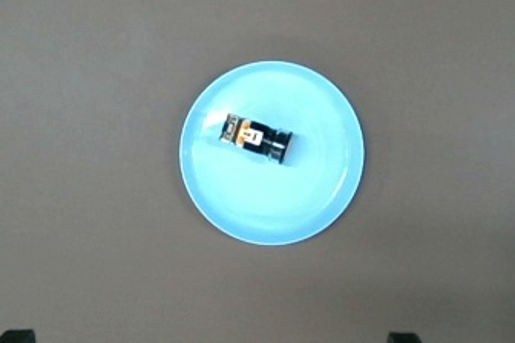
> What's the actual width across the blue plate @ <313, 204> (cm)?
I'd say 18.8 cm.
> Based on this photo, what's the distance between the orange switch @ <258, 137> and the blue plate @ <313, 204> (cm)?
My estimate is 9.3 cm.
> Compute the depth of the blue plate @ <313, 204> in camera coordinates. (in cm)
60.8 cm from the camera.
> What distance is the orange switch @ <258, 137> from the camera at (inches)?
I'd estimate 22.9 in.
